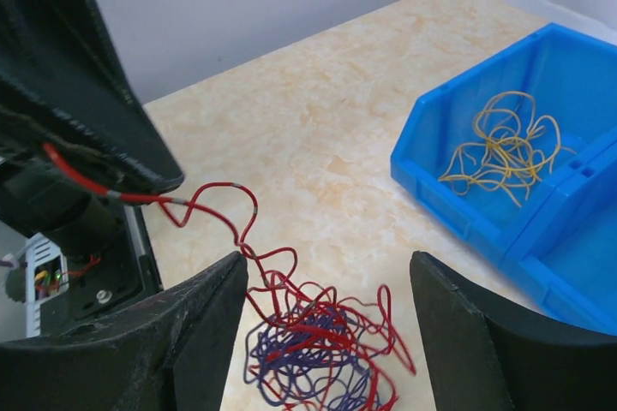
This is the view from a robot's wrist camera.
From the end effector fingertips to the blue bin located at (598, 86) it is 0.404 metres.
